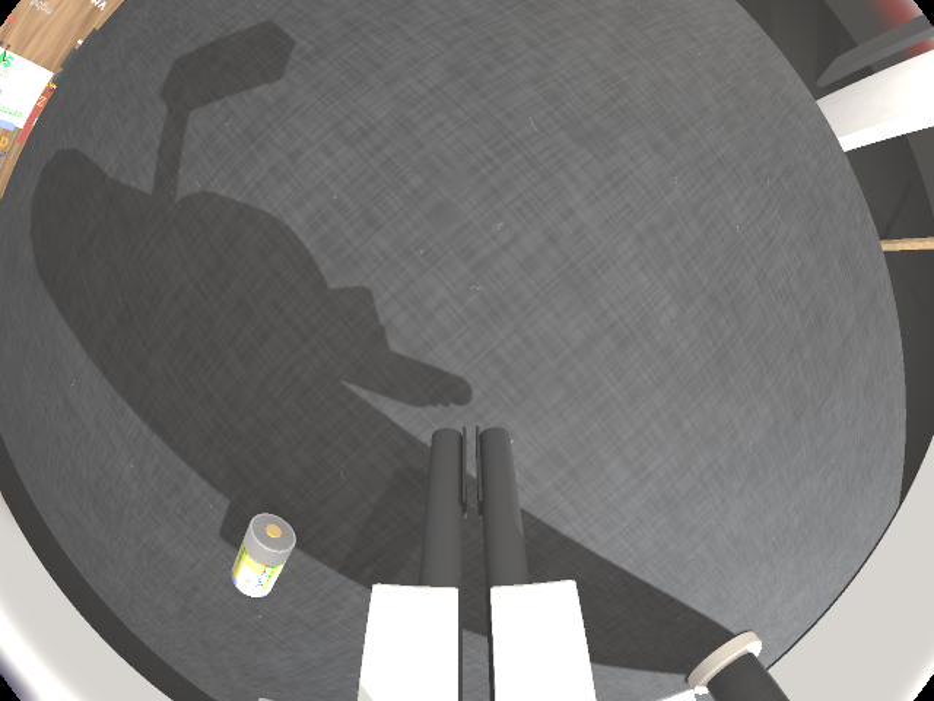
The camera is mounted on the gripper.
Q: How far forward until the jaws are level with the point at (232, 75) (centimeters)?
A: 8.8
Q: Would the gripper still be short of the point at (831, 373) after advancing 1.6 centimeters in the direction it points? (Y/N)
A: Y
Q: What is the depth value of the battery (centimeters)?
A: 13.4
Q: The battery — how much sideways and how much up or down to line up (centimeters)?
A: left 10.2, down 5.6
Q: How far forward along the gripper's pointing direction does the point at (501, 83) sit relative to the gripper's fingertips (centimeters)?
A: 8.0
Q: For alignment with the point at (232, 75), is a rightward move of the end effector required? (Y/N)
A: N
